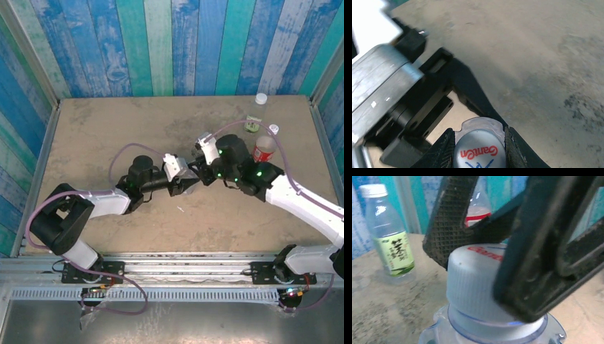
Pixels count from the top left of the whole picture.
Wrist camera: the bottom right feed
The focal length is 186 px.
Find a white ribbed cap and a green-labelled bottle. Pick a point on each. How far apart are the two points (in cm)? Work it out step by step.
White ribbed cap: at (471, 280), depth ≈ 5.6 cm
Green-labelled bottle: at (389, 237), depth ≈ 35.5 cm
Gap across the image ≈ 21.2 cm
Depth gap = 35.5 - 5.6 = 29.9 cm
Distance = √(gap across the image² + depth gap²) = √(21.2² + 29.9²) = 36.7 cm
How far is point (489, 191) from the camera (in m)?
0.60
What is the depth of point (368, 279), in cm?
44.4
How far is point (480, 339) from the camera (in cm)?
6.5
